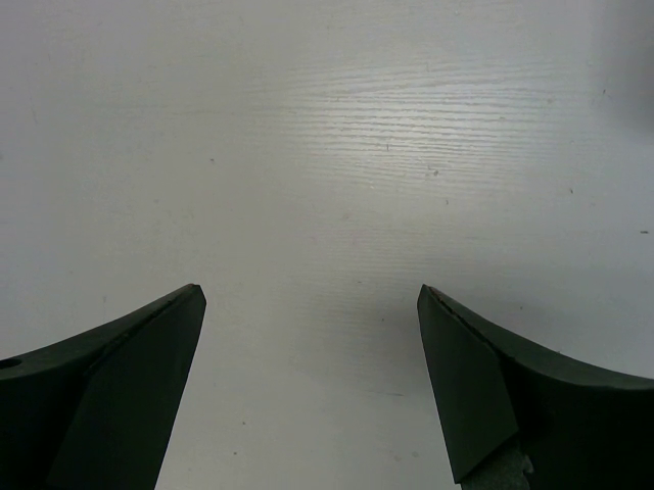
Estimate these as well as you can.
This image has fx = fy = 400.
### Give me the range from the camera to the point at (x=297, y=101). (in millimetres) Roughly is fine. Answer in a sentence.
Along the camera's viewing axis, the point at (x=297, y=101) is 317 mm out.

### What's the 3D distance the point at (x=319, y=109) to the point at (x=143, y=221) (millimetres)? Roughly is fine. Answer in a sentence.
The Euclidean distance from the point at (x=319, y=109) to the point at (x=143, y=221) measures 197 mm.

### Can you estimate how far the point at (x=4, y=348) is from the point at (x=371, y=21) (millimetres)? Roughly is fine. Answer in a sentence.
The segment joining the point at (x=371, y=21) and the point at (x=4, y=348) has a length of 521 mm.

